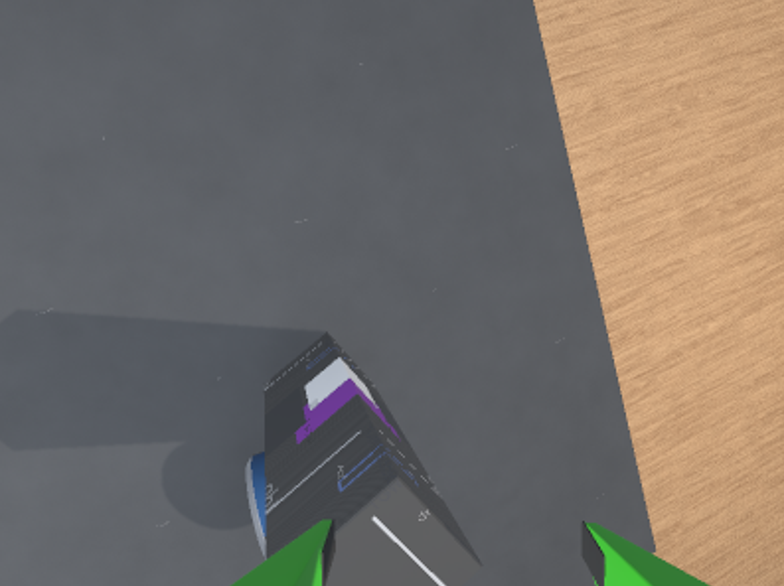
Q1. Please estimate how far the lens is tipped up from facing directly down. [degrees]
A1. ~18°

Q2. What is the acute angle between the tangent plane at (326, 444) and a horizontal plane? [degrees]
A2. ~90°

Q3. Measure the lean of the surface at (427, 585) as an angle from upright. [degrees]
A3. ~90°

